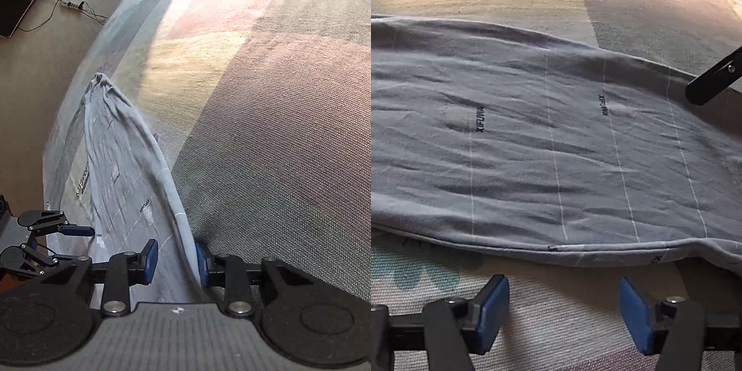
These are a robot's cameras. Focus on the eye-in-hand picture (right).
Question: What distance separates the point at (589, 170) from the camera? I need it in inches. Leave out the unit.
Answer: 8.2

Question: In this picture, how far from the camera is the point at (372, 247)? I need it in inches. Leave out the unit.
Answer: 6.1

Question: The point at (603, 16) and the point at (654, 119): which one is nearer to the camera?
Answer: point at (654, 119)

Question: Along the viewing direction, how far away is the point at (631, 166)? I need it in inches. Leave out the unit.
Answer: 8.6

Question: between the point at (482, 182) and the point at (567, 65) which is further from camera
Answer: point at (567, 65)

